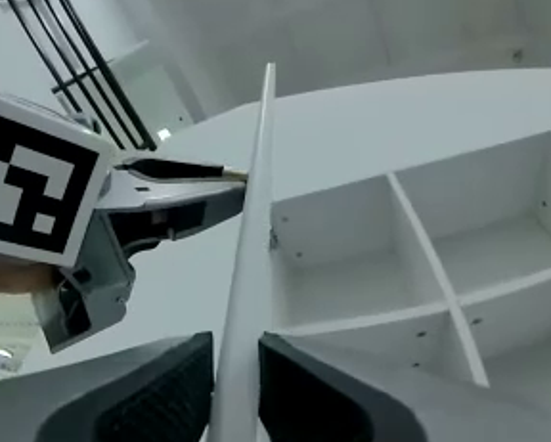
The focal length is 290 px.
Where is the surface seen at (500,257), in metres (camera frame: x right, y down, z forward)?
(0.522, 0.089, 0.597)

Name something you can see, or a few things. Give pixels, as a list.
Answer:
- cabinet door (243, 293)

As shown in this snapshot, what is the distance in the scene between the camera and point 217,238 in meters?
1.03

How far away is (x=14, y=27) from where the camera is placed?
1.16m

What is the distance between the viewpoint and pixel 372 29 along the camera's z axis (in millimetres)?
3809

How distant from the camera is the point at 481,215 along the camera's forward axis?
2.097ft

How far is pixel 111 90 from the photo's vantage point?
2.07 m

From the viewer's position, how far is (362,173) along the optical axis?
40.77 inches

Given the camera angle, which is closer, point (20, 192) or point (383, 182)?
point (20, 192)

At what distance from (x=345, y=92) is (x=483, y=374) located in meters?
1.70

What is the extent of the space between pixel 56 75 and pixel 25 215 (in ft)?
7.38

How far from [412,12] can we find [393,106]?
3670 mm

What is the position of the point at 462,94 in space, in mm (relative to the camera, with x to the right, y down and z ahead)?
(901, -579, 1205)

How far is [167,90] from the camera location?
4.17 meters

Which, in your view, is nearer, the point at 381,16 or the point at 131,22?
the point at 131,22

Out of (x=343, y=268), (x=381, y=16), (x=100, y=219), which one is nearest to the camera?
(x=100, y=219)

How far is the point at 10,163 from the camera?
0.08 metres

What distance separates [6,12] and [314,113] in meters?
2.08
